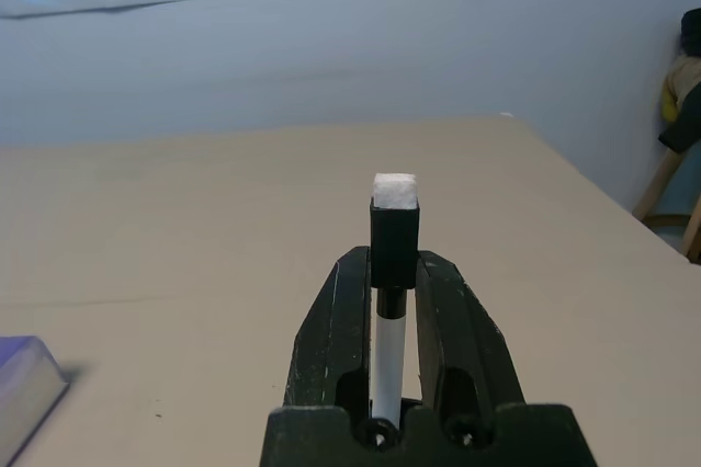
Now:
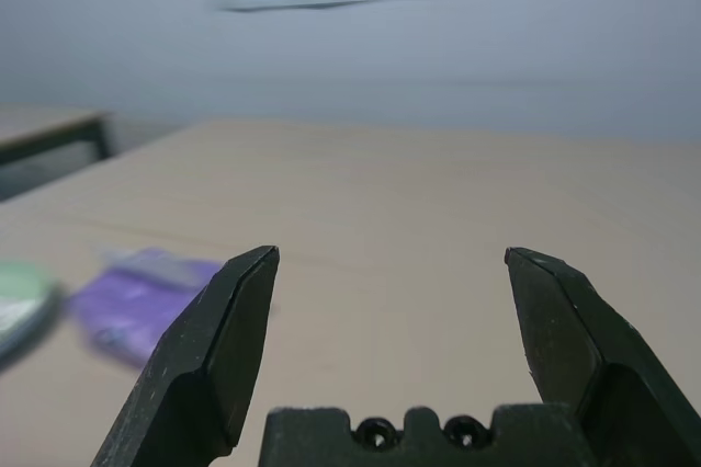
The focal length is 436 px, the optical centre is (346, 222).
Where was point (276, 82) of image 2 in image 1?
[81, 98]
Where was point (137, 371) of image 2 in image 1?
out of view
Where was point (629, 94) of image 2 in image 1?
[431, 77]
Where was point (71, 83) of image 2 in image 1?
out of view
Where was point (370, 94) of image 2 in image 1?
[191, 100]
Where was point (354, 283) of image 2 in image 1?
[179, 320]
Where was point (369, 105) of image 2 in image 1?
[193, 112]
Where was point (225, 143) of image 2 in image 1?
[21, 178]
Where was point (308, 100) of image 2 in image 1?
[124, 113]
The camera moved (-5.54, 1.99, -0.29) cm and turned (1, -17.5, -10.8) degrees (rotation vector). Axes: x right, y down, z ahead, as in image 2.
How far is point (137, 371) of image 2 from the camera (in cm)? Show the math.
Match in image 1: out of view, so can't triangulate
Depth by eye ~ 36.2 cm
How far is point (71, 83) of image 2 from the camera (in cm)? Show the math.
Match in image 1: out of view, so can't triangulate
Depth by eye ~ 171.7 cm
